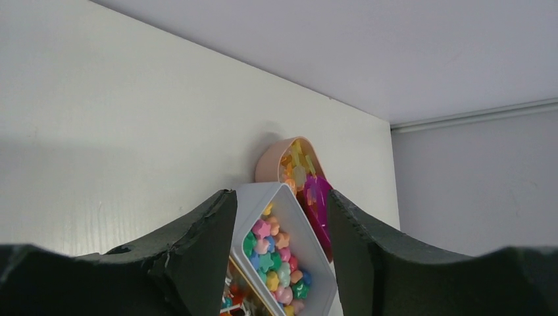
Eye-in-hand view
How far from the camera would you say the surface at (332, 183) is (centimeters)?
Depth: 54.1 cm.
how far away is the surface at (332, 183) from the surface at (222, 58)
Report lengths in centimeters.
About 30.7 cm, straight-line.
Next: depth of the surface at (532, 95) minus depth of the surface at (112, 87). Report lengths in centimeters.
41.1 cm farther.
The surface at (222, 58) is how far from the camera (centimeters)?
34.1 cm from the camera.
please estimate depth for the surface at (366, 249)
Report lengths in centimeters.
Its depth is about 7.7 cm.
Which sits in front relative to the camera, the surface at (127, 58) or the surface at (390, 107)?
The surface at (127, 58) is in front.
How far is the surface at (390, 107) located from the surface at (112, 87) (centimeters)?
About 60.9 cm apart.
